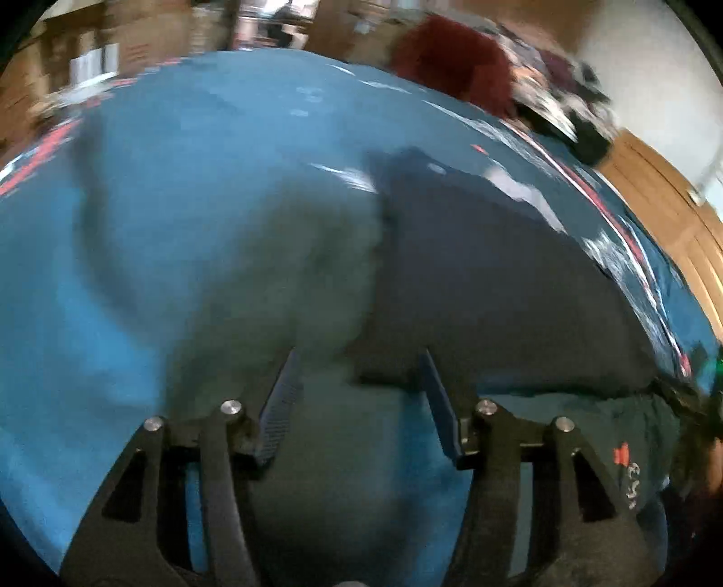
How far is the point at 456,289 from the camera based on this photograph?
0.532 ft

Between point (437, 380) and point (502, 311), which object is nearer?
point (437, 380)

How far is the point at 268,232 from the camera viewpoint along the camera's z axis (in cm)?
14.8

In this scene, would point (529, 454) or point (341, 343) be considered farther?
point (341, 343)

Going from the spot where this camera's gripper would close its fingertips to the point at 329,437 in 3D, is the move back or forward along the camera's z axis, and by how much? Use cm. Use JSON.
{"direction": "back", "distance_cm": 3.3}

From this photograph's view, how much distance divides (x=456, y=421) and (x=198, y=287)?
0.121 meters

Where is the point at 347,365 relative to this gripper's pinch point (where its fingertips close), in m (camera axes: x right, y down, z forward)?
(-0.006, 0.000, -0.012)

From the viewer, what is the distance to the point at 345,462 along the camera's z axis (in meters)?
0.093

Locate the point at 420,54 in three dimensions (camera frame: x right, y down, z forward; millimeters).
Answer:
(275, -1060, 906)

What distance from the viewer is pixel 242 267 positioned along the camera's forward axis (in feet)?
0.425

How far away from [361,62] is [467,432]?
152.5 centimetres

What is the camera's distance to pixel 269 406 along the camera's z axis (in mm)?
75

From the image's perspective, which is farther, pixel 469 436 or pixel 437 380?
pixel 437 380

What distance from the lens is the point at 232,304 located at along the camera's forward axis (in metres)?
0.117

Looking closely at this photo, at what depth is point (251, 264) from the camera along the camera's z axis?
132 mm

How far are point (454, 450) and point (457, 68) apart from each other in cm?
141.0

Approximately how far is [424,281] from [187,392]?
136mm

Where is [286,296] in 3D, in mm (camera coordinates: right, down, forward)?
(-35, 5, 128)

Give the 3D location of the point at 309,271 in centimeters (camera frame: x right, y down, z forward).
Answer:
(-2.6, -0.8, 14.2)

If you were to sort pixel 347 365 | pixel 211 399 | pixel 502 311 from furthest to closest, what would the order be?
pixel 502 311, pixel 347 365, pixel 211 399

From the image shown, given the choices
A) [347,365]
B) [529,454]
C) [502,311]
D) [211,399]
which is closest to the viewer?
[529,454]

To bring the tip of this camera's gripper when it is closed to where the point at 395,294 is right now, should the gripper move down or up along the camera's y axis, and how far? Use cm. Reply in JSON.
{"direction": "up", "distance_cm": 3.0}

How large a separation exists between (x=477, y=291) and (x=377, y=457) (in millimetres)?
117

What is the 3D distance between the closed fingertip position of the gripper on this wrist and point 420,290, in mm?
53

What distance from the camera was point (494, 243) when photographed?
0.665 feet

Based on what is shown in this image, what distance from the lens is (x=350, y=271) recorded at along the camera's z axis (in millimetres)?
150

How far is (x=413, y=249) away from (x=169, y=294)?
144 millimetres
